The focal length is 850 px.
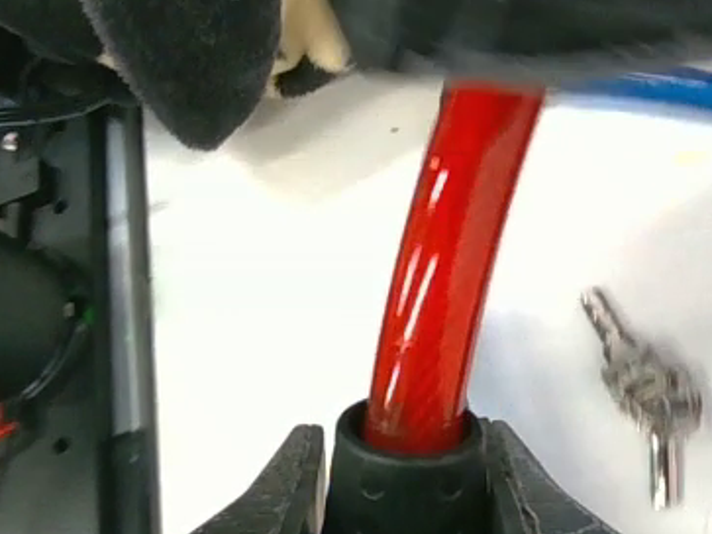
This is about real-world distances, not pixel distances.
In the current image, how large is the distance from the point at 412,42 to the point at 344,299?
8.81 inches

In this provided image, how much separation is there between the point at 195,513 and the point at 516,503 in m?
0.215

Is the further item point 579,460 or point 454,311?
point 579,460

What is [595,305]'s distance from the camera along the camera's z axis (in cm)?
26.5

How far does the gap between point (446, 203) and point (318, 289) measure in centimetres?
19.7

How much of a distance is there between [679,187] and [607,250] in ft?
0.102

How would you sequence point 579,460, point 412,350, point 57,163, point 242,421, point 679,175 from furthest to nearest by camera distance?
point 57,163 → point 242,421 → point 679,175 → point 579,460 → point 412,350

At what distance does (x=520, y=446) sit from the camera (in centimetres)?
12.5

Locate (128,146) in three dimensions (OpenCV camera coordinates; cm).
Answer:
(-9.3, -4.9, 36.1)

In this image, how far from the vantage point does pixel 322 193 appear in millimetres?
322

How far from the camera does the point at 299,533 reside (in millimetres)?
94

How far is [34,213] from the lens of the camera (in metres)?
0.360

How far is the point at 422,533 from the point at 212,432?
0.203 metres

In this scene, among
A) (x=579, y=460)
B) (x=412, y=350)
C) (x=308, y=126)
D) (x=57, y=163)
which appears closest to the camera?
(x=412, y=350)

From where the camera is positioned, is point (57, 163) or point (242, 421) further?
point (57, 163)

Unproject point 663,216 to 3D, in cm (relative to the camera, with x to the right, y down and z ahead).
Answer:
(10.0, -1.6, 27.0)

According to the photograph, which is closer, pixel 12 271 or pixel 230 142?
pixel 12 271

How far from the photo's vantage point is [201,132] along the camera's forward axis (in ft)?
0.937

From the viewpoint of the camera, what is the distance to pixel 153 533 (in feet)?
0.970

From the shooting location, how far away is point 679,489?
0.236 m

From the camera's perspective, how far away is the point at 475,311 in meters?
0.113

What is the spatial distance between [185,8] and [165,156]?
0.115 m

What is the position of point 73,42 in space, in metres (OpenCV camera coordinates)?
(-0.095, -0.076, 0.302)
